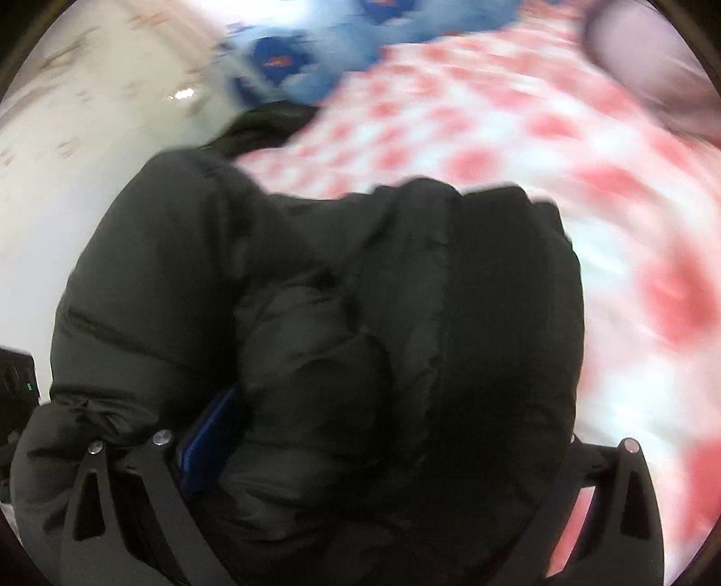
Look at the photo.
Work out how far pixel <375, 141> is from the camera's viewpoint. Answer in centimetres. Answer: I'd estimate 44.1 cm.
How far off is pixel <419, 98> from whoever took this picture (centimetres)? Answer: Looks like 42.5 cm.
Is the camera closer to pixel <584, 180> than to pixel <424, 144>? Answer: yes
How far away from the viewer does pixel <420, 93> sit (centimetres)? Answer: It's roughly 42.8 cm from the lens.
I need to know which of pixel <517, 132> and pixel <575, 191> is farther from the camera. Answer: Pixel <517, 132>, it's more distant.
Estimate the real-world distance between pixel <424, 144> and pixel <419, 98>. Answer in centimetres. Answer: 19.3 cm or so.
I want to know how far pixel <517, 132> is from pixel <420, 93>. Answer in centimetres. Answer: roughly 29.8 cm
